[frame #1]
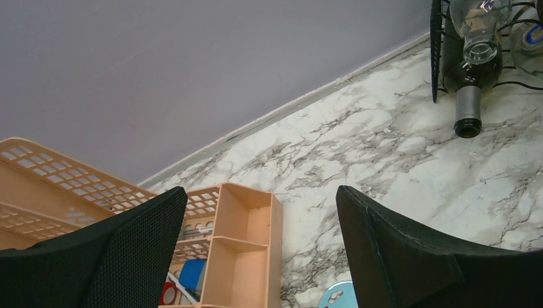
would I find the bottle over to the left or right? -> Right.
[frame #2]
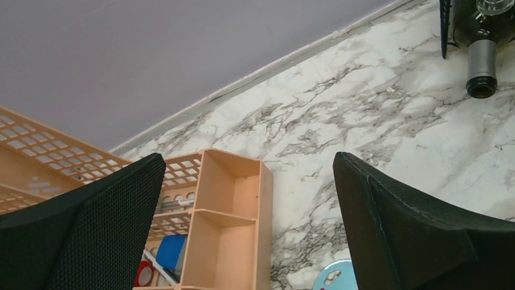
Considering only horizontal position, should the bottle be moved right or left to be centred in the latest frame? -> Left.
